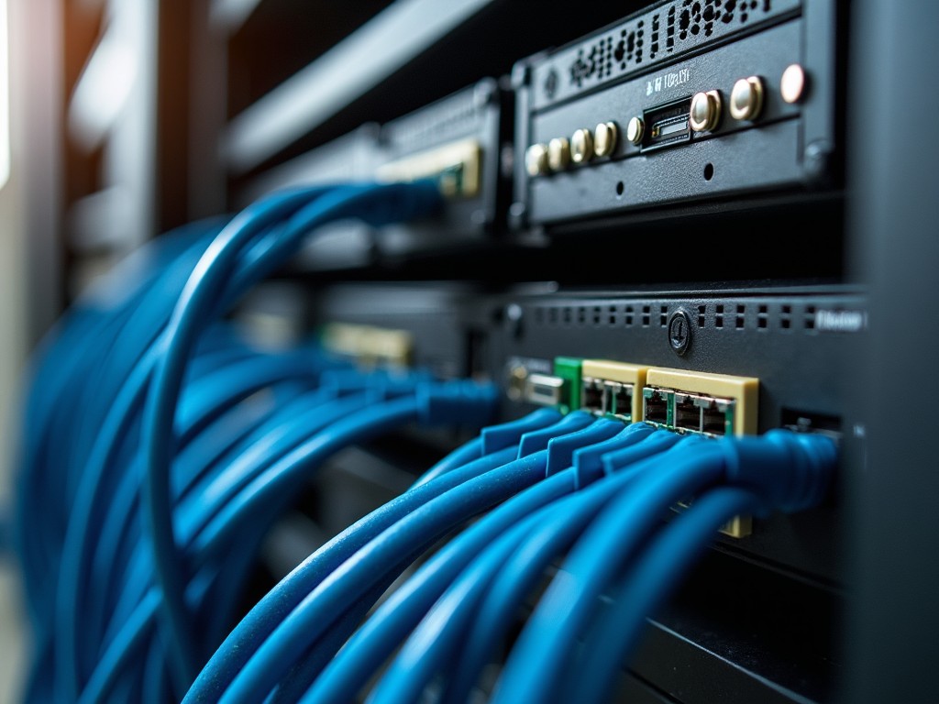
- How far is the cable strain relief boot near x=782, y=467 from me, looking through this camera (millimeters)? Digits only.
= 225
- closer one? the blue ethernet cable near x=189, y=333 / the beige connector housing near x=714, y=390
= beige connector housing
